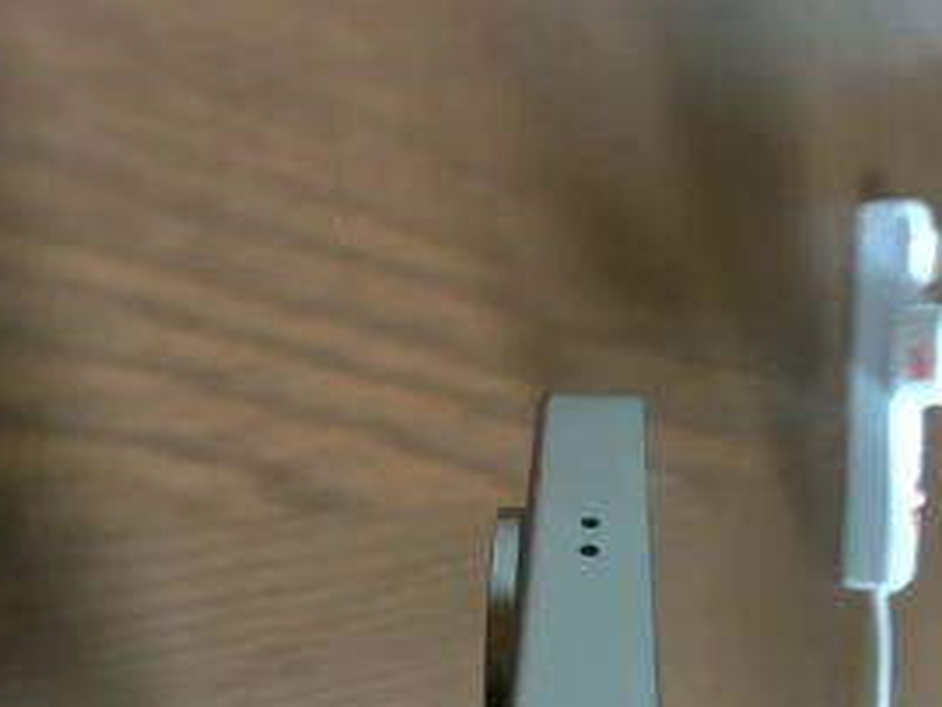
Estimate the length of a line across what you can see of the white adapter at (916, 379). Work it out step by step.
True size ≈ 20.3 cm
Endpoints: (911, 580), (922, 206)
Size in the image = √((922 - 911)² + (580 - 206)²) = 374 px
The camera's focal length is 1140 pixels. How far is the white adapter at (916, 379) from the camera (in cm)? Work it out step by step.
Distance = focal length · true size / size in the image = 1140 · 20.3 / 374 = 61.9 cm
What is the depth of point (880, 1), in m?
0.63
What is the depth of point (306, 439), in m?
0.27
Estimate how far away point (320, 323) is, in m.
0.28
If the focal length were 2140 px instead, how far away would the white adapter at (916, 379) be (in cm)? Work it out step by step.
Distance = focal length · true size / size in the image = 2140 · 20.3 / 374 = 116.2 cm
